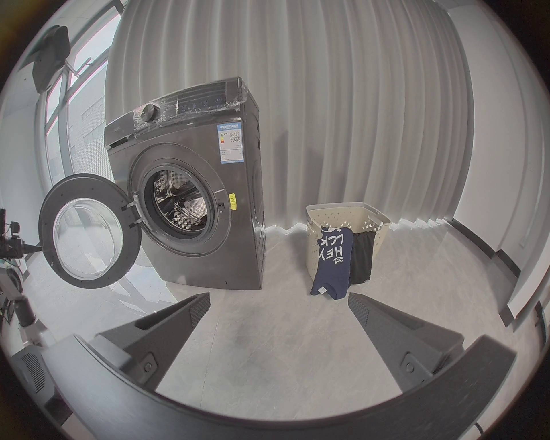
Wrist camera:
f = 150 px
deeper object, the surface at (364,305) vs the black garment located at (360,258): The black garment located at (360,258).
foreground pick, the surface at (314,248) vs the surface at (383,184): The surface at (314,248).
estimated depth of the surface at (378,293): 0.632 m.
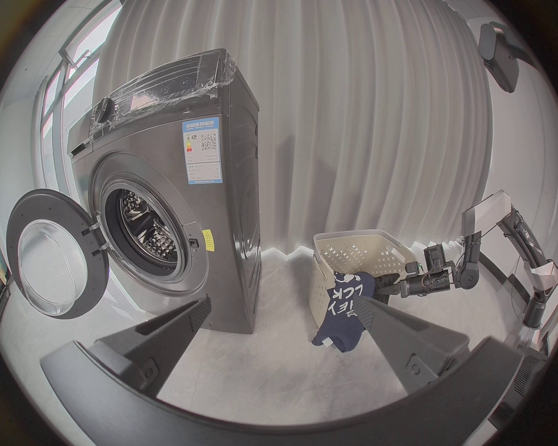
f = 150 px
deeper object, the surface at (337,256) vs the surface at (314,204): The surface at (314,204).
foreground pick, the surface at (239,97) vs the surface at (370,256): The surface at (239,97).
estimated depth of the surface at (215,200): 0.264 m.
